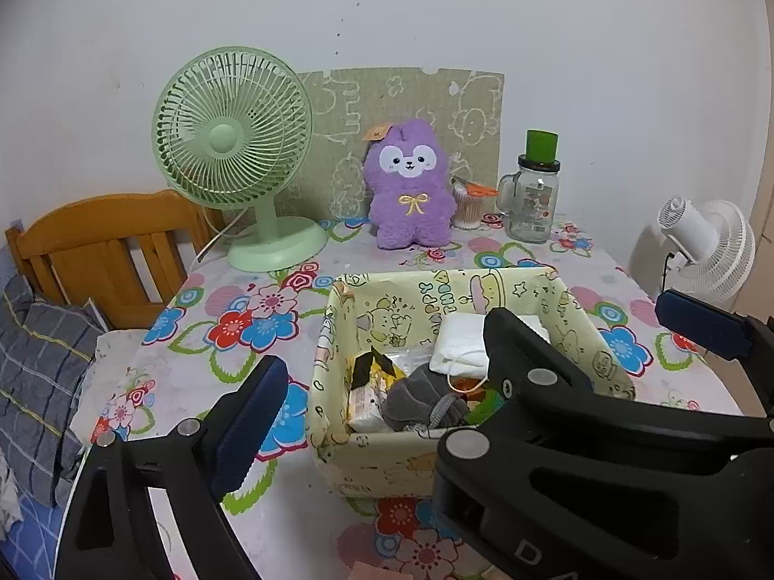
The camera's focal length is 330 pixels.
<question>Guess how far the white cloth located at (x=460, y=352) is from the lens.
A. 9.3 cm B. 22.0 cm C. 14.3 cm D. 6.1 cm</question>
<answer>B</answer>
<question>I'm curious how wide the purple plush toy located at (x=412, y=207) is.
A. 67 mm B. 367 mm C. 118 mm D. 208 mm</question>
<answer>C</answer>
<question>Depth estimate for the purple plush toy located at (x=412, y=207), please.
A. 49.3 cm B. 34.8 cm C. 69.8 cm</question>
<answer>A</answer>
